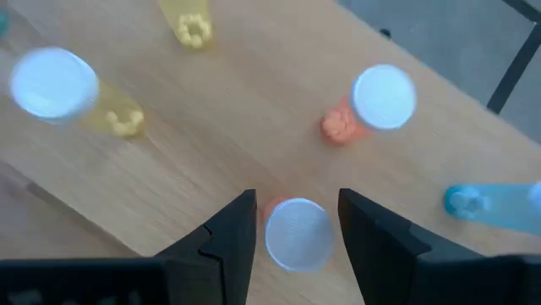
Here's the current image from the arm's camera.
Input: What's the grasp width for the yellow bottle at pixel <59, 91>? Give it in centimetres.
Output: 2.1 centimetres
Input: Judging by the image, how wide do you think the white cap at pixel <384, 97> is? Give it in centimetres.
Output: 2.7 centimetres
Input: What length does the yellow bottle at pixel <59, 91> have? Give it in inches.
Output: 2.5 inches
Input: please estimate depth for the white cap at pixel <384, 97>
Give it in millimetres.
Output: 110 millimetres
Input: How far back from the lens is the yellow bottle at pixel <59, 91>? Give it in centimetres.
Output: 9.9 centimetres
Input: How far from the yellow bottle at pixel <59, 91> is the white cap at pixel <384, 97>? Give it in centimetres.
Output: 12.3 centimetres
